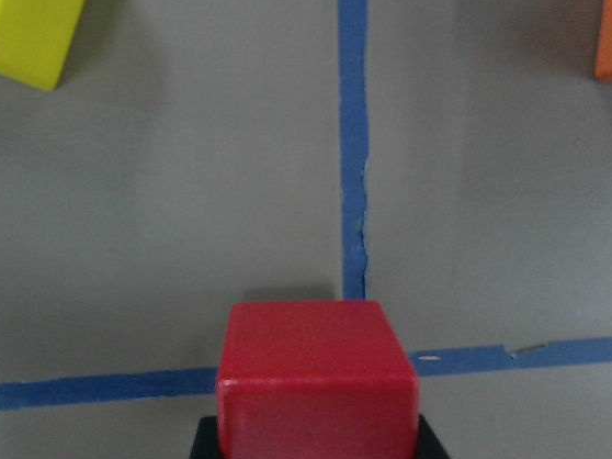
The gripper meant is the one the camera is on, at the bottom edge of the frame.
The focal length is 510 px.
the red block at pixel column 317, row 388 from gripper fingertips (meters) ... 0.043
